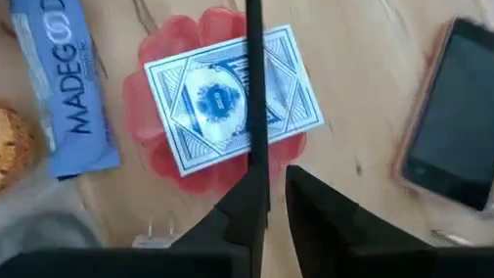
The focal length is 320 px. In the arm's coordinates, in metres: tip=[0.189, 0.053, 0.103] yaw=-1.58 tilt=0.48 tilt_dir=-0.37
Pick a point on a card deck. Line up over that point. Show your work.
Card deck: at (223, 102)
Going straight down, the gripper lands at: (234, 165)
Error right in the picture: about -0.009 m
Error up in the picture: about 0.037 m
Picture right, in the arm's axes = (cos(yaw), sin(yaw)) = (cos(-1.58), sin(-1.58)) = (-0.009, -1.000)
Picture up, in the arm's axes = (-sin(yaw), cos(yaw)) = (1.000, -0.009)
Move = error right * picture right + error up * picture up = -0.009 * (-0.009, -1.000) + 0.037 * (1.000, -0.009) = (0.037, 0.009) m
Target = tip + move = (0.189, 0.053) + (0.037, 0.009) = (0.226, 0.062) m
Length of the move = sqrt(0.037^2 + 0.009^2) = 0.038 m
Lined up before moving (within 0.02 m)? 0.038 >= 0.02, so no
